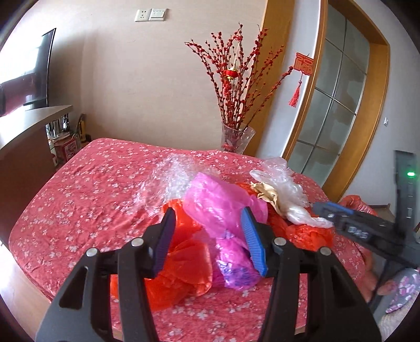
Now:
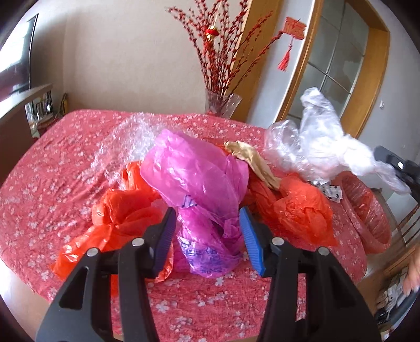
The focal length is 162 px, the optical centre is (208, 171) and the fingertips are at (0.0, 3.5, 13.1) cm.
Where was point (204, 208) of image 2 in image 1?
[238, 238]
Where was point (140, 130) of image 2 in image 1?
[174, 170]
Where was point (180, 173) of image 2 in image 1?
[218, 212]
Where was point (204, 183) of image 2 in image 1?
[237, 219]
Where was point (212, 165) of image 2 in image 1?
[241, 205]
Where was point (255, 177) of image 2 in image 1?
[274, 213]
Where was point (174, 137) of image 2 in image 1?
[210, 181]
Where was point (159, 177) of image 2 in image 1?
[201, 214]
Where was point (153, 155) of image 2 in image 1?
[192, 195]
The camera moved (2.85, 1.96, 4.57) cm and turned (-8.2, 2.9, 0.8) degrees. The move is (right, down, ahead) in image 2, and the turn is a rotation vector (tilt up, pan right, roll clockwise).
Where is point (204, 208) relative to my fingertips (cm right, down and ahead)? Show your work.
Same point in image 1: (238, 238)
Lens distortion: too large to triangulate
Depth by eye ≈ 13.3 cm
Right of the camera = (x − centre x) × depth ÷ focal length = (204 − 208) × 13.3 ÷ 162 = -0.3 cm
Down from the camera = (y − centre y) × depth ÷ focal length = (208 − 171) × 13.3 ÷ 162 = 3.0 cm
From the fingertips = (right, down, depth) − fingertips = (-0.3, 3.0, 13.3) − (0.0, 3.5, 13.1) = (-0.3, -0.5, 0.2) cm
Between the fingers? yes
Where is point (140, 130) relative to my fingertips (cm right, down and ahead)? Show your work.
Same point in image 1: (174, 170)
Lens distortion: too large to triangulate
Depth by eye ≈ 22.1 cm
Right of the camera ≈ -10.3 cm
Down from the camera ≈ -6.1 cm
From the fingertips = (right, down, depth) − fingertips = (-10.3, -6.1, 22.1) − (0.0, 3.5, 13.1) = (-10.3, -9.6, 9.0) cm
Between the fingers? no
